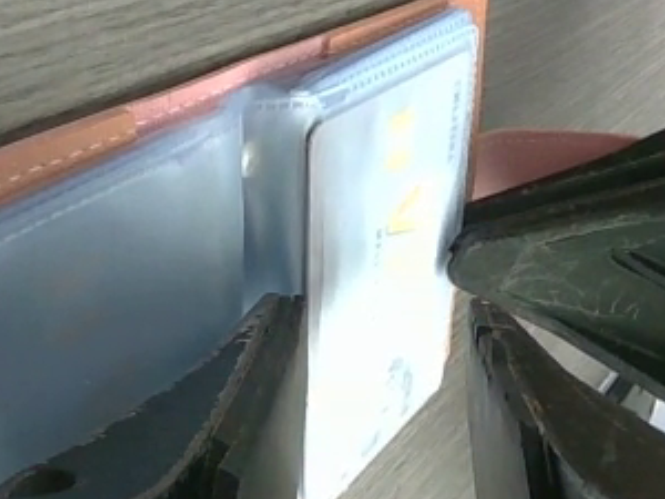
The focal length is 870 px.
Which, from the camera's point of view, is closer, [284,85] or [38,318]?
[38,318]

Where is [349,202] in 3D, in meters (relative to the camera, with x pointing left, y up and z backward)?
(-0.003, 0.008, -0.154)

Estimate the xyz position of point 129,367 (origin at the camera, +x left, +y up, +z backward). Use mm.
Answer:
(30, -17, -133)

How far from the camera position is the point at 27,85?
10.7 cm

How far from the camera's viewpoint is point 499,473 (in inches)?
3.94

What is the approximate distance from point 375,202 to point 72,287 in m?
0.062

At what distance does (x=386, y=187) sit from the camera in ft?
0.535

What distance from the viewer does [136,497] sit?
66 mm

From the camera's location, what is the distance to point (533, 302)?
191 millimetres

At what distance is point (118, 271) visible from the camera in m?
0.125

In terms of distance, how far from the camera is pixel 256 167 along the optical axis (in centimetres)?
14.1

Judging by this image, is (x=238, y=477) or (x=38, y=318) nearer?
(x=238, y=477)

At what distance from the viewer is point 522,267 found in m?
0.187

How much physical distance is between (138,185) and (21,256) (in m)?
0.019

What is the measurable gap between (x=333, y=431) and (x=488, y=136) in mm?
81

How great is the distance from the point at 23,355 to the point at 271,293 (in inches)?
1.69

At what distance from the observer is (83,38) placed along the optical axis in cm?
11.1

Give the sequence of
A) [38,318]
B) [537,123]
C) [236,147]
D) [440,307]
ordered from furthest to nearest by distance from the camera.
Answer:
[537,123] > [440,307] > [236,147] > [38,318]

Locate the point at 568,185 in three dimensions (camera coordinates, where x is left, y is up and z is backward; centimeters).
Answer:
(-5.3, 1.4, -19.0)

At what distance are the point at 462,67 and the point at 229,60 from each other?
0.188 ft

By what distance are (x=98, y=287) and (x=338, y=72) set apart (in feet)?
0.174

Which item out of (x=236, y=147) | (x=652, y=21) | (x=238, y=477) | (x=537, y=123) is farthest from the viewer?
(x=652, y=21)

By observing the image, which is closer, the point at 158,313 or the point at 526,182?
the point at 158,313
